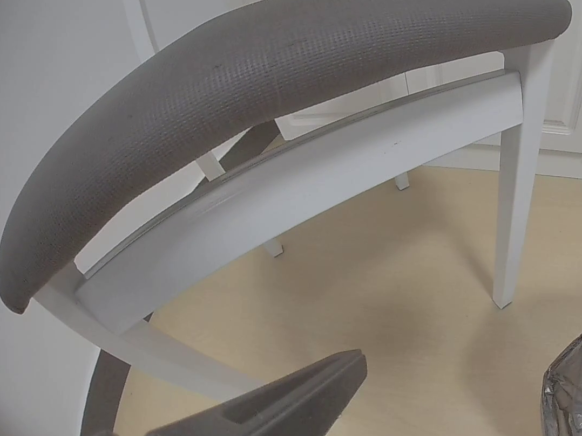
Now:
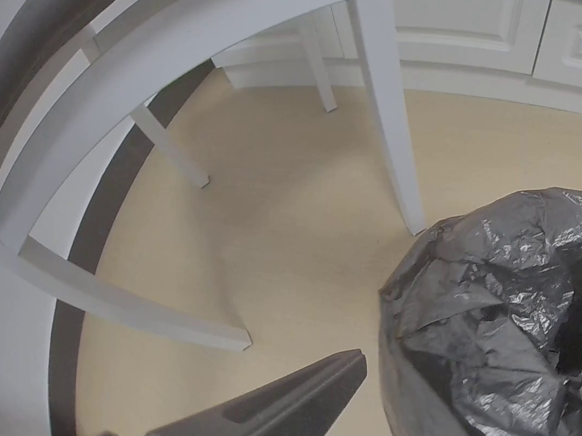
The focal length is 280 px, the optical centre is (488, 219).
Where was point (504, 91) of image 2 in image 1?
[563, 170]
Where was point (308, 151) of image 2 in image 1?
[387, 229]
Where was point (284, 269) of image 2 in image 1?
[374, 344]
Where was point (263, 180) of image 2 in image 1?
[343, 255]
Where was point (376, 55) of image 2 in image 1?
[524, 170]
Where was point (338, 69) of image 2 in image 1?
hidden
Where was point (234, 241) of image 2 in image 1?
[317, 314]
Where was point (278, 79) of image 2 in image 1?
hidden
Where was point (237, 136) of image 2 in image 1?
hidden
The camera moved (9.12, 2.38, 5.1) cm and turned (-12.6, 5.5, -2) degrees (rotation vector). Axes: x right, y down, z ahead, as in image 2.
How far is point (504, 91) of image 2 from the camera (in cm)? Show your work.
Match in image 1: (563, 170)
Lens distortion: too large to triangulate
Depth by eye ≈ 58.8 cm
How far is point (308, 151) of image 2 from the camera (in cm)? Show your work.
Match in image 1: (387, 229)
Lens distortion: too large to triangulate
Depth by eye ≈ 49.1 cm
